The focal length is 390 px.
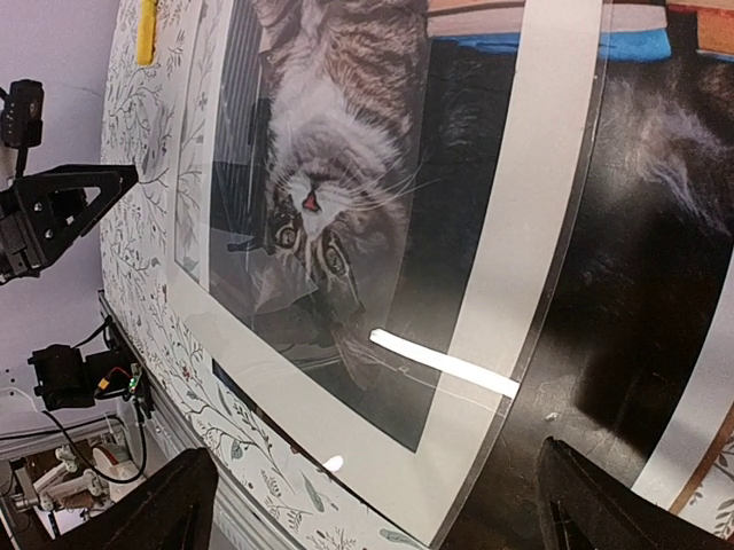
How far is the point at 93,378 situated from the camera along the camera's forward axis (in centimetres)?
44.3

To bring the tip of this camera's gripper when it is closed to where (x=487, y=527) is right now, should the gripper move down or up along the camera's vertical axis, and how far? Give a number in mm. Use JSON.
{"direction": "down", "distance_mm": 54}

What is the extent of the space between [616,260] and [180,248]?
0.974ft

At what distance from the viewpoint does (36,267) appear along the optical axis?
0.21 metres

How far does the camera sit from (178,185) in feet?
0.93

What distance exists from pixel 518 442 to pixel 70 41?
0.79 meters

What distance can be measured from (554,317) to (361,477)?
130 mm

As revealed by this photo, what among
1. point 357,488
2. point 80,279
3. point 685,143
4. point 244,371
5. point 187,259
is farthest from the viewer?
point 80,279

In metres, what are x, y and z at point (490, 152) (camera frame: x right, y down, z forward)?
(0.039, -0.038, 0.116)

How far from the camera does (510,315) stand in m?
0.12

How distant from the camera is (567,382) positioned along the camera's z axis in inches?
4.31

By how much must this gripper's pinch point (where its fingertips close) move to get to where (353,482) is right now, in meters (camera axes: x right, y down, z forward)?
(-0.009, 0.058, 0.092)

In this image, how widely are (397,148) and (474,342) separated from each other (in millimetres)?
75

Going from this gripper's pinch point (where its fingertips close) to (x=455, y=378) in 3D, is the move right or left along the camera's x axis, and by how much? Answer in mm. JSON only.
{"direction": "right", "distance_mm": 31}

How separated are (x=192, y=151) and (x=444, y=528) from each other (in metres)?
0.28

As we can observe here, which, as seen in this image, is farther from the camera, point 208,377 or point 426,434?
point 208,377

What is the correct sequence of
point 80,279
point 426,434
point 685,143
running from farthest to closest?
1. point 80,279
2. point 426,434
3. point 685,143

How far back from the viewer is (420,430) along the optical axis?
0.15 metres

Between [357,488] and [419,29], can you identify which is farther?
[357,488]

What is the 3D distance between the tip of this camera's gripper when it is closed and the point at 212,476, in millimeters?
49

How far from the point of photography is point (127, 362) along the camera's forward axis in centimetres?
47.6

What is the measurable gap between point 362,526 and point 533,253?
0.584 feet

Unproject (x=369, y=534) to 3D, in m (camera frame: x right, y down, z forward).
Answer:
(0.001, 0.149, 0.189)

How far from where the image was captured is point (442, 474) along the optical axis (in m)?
0.15

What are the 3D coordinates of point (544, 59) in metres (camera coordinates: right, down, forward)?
(0.053, -0.065, 0.099)

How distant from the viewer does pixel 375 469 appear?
173mm

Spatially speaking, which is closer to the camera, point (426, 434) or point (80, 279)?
point (426, 434)
